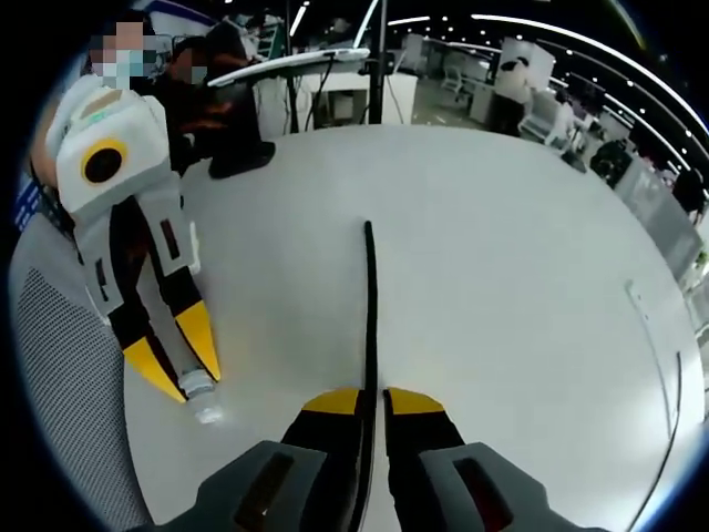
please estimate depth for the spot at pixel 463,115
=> 115.5in
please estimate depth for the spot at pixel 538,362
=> 5.1in
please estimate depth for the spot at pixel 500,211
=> 9.1in
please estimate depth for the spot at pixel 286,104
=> 43.7in
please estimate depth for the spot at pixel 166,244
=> 3.9in
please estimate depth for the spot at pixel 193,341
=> 4.1in
